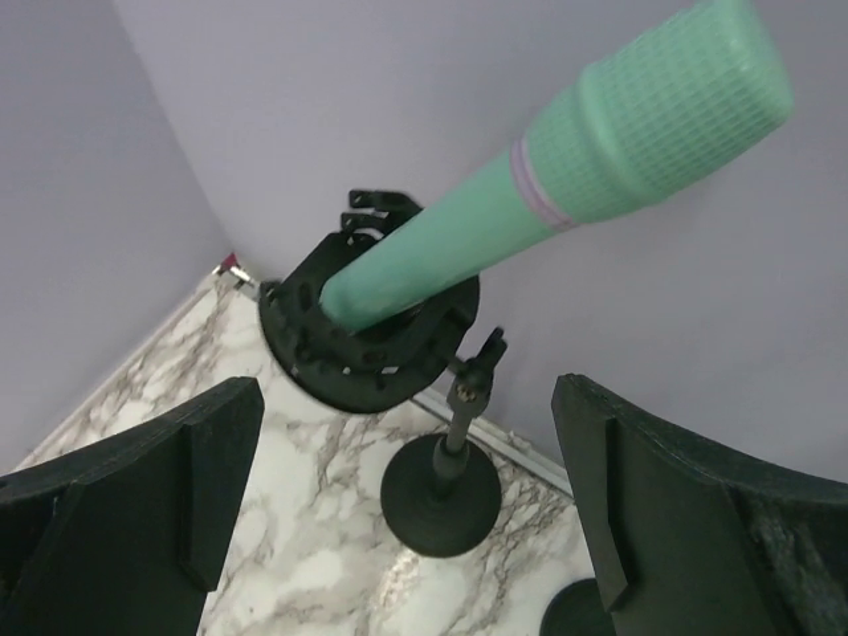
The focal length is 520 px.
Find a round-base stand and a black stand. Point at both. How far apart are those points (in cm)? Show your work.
Round-base stand: pixel (440, 524), depth: about 45.7 cm
Black stand: pixel (440, 493), depth: about 45.9 cm
Gap in the image plane: about 2.6 cm
Depth gap = 45.9 - 45.7 = 0.2 cm
Distance = sqrt(gap in the image plane^2 + depth gap^2) = sqrt(2.6^2 + 0.2^2) = 2.6 cm
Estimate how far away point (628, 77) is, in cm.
13.3
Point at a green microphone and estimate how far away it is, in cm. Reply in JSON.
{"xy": [655, 115], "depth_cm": 13.0}
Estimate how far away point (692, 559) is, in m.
0.074
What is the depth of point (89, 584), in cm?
7.4
